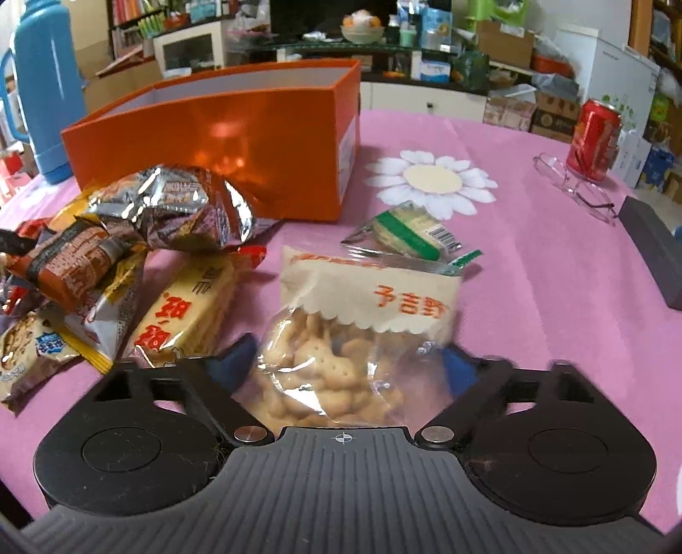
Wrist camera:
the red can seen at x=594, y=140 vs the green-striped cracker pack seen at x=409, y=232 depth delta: 4.3 inches.
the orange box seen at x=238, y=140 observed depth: 8.0 inches.
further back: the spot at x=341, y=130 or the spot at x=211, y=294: The spot at x=341, y=130.
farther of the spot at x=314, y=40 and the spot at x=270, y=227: The spot at x=314, y=40.
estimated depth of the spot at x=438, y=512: 1.5 inches.
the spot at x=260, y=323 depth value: 6.8 inches.
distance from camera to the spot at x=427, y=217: 8.0 inches.
